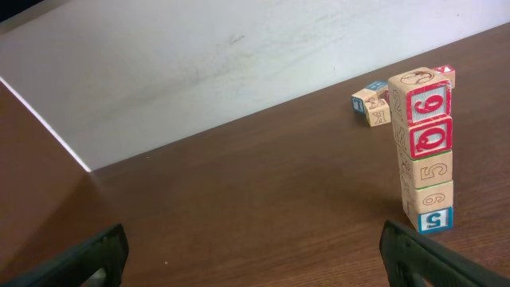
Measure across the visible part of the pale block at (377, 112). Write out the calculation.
Actual span ~ 3.8 cm
Edge pixels: (375, 101), (380, 124)
Span in the image = sqrt((380 - 375)**2 + (124 - 101)**2) = 24 px
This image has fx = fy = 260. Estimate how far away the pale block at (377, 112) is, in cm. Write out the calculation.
Depth = focal length * actual span / span in the image = 260 * 3.8 / 24 = 41.2 cm
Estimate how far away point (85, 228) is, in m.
0.47
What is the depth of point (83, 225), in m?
0.49
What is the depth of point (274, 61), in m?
0.58
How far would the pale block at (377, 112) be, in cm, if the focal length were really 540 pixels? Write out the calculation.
Depth = focal length * actual span / span in the image = 540 * 3.8 / 24 = 85.5 cm
